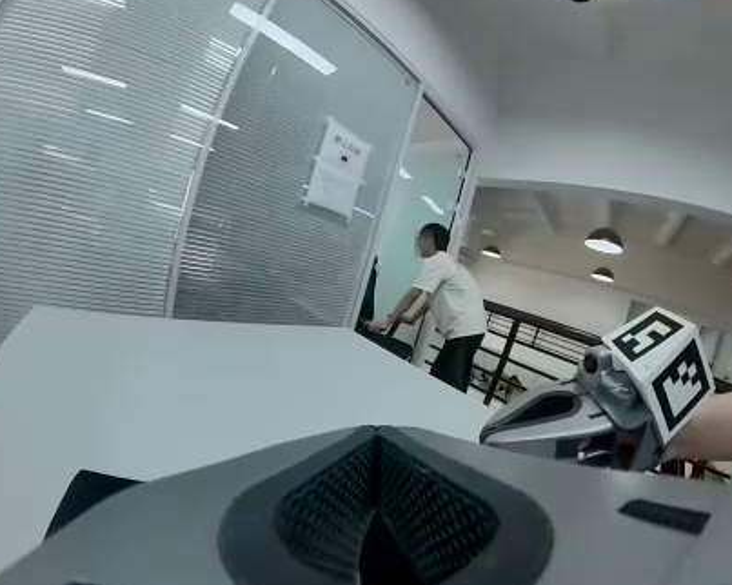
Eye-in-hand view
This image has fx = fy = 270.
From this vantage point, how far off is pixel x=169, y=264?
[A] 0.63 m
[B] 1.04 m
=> B
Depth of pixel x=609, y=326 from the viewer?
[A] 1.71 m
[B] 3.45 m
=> B
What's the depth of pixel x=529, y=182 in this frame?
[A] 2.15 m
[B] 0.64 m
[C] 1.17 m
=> A
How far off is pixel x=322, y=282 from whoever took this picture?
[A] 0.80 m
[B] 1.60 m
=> B
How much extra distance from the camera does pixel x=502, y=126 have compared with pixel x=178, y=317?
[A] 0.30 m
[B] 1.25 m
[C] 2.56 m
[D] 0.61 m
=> B
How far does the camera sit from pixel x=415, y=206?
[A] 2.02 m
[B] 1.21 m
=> A
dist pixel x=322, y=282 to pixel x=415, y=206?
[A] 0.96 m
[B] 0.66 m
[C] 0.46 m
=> A
